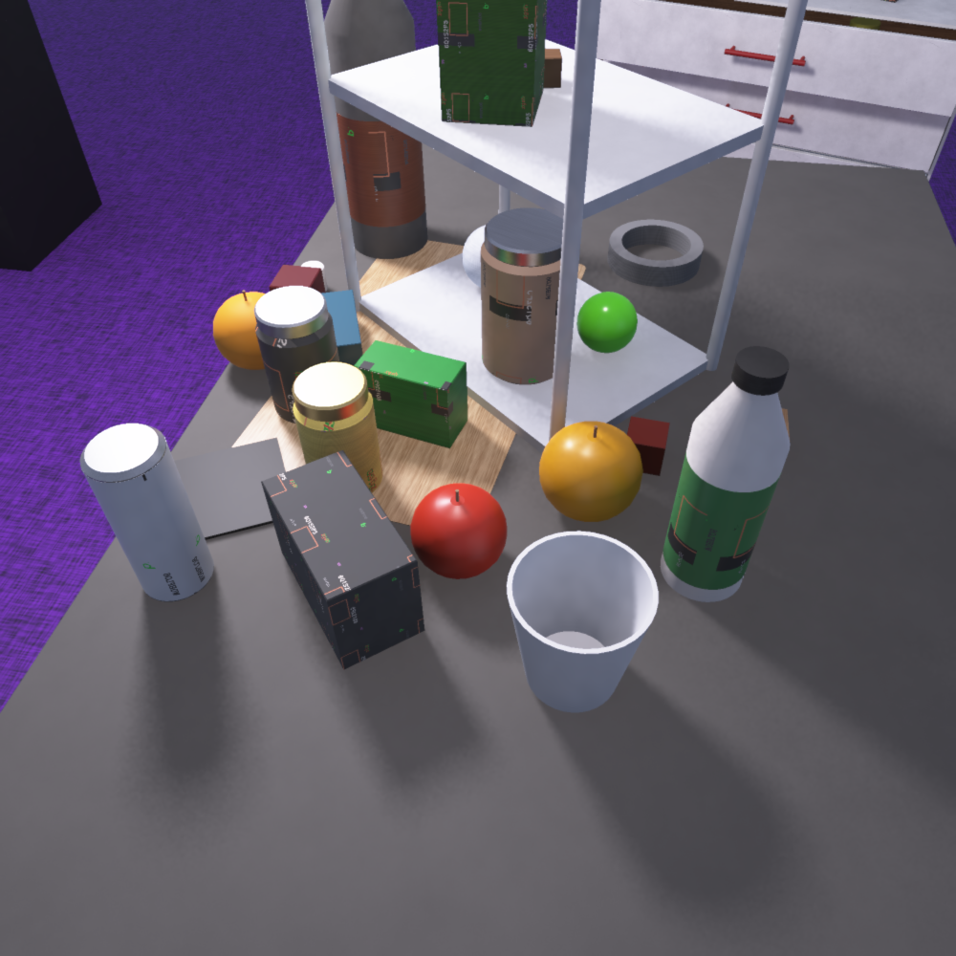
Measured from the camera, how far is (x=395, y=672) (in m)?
0.553

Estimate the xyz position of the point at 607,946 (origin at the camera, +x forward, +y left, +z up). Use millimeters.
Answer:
(435, -69, -251)

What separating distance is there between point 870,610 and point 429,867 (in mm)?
355

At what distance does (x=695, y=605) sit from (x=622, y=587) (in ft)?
0.310

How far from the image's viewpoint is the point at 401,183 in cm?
86.7

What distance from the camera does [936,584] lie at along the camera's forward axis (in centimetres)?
59.8

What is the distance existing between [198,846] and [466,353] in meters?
0.480

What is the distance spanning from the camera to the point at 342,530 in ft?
1.760

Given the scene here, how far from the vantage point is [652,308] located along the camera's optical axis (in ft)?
2.792

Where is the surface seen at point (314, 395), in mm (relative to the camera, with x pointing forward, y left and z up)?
(595, 120, 61)

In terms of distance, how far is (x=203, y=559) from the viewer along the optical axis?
0.590 meters

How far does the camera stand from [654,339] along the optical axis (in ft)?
2.602

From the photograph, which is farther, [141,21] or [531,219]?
[141,21]

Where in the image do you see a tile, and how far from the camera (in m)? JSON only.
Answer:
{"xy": [231, 486], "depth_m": 0.673}

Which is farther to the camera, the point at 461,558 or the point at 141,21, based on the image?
the point at 141,21

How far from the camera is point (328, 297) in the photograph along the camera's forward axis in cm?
80.6

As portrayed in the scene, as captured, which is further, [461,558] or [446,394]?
[446,394]

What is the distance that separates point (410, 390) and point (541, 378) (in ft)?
0.431

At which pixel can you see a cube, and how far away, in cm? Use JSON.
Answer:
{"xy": [649, 442], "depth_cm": 66.1}
